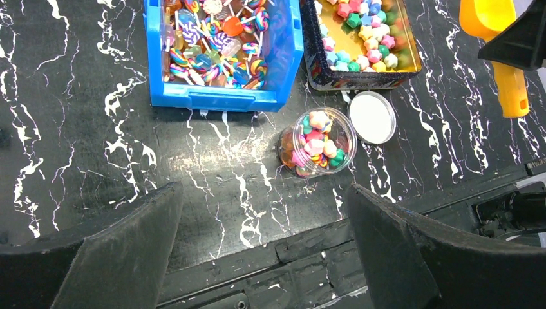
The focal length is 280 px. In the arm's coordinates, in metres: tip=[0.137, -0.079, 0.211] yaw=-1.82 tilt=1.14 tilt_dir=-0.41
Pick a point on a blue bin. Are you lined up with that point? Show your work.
Blue bin: at (171, 94)
Going straight down, the gripper lands at: (211, 208)
Offset right in the picture ~ -0.055 m
Offset up in the picture ~ 0.115 m
Picture right, in the arm's axes = (cos(yaw), sin(yaw)) = (cos(-1.82), sin(-1.82)) = (-0.247, -0.969)
Picture up, in the arm's axes = (-sin(yaw), cos(yaw)) = (0.969, -0.247)
Move = offset right * picture right + offset up * picture up = -0.055 * (-0.247, -0.969) + 0.115 * (0.969, -0.247) = (0.125, 0.025) m
New position = tip + move = (0.137, -0.079) + (0.125, 0.025) = (0.262, -0.054) m
Length of the move = sqrt(0.125**2 + 0.025**2) = 0.127 m
Lined up (within 0.02 m)? 0.127 >= 0.02, so no
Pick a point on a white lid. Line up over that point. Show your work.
White lid: at (372, 117)
Going straight down, the gripper lands at: (211, 208)
Offset right in the picture ~ 0.244 m
Offset up in the picture ~ 0.146 m
Picture right, in the arm's axes = (cos(yaw), sin(yaw)) = (cos(-1.82), sin(-1.82)) = (-0.247, -0.969)
Picture up, in the arm's axes = (-sin(yaw), cos(yaw)) = (0.969, -0.247)
Move = offset right * picture right + offset up * picture up = 0.244 * (-0.247, -0.969) + 0.146 * (0.969, -0.247) = (0.081, -0.272) m
New position = tip + move = (0.137, -0.079) + (0.081, -0.272) = (0.218, -0.351) m
Length of the move = sqrt(0.081**2 + (-0.272)**2) = 0.284 m
Lined up before the move (within 0.02 m)? 0.284 >= 0.02, so no
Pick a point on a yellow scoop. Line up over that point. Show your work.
Yellow scoop: at (486, 15)
Going straight down, the gripper lands at: (211, 208)
Offset right in the picture ~ 0.312 m
Offset up in the picture ~ 0.237 m
Picture right, in the arm's axes = (cos(yaw), sin(yaw)) = (cos(-1.82), sin(-1.82)) = (-0.247, -0.969)
Picture up, in the arm's axes = (-sin(yaw), cos(yaw)) = (0.969, -0.247)
Move = offset right * picture right + offset up * picture up = 0.312 * (-0.247, -0.969) + 0.237 * (0.969, -0.247) = (0.153, -0.361) m
New position = tip + move = (0.137, -0.079) + (0.153, -0.361) = (0.290, -0.440) m
Length of the move = sqrt(0.153**2 + (-0.361)**2) = 0.392 m
Lined up before the move (within 0.02 m)? 0.392 >= 0.02, so no
